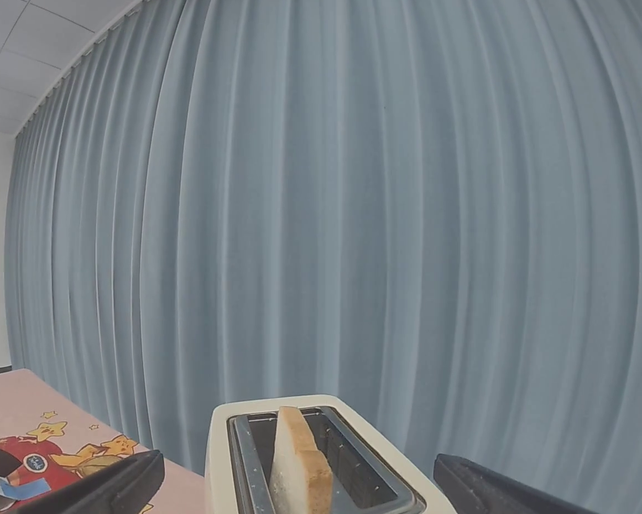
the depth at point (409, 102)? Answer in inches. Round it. 30 in
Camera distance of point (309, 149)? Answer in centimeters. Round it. 87 cm
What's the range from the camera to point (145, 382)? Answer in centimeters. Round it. 97 cm
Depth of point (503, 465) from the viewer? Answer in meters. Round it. 0.59 m
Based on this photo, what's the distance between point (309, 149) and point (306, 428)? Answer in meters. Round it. 0.84 m
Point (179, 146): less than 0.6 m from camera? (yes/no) no
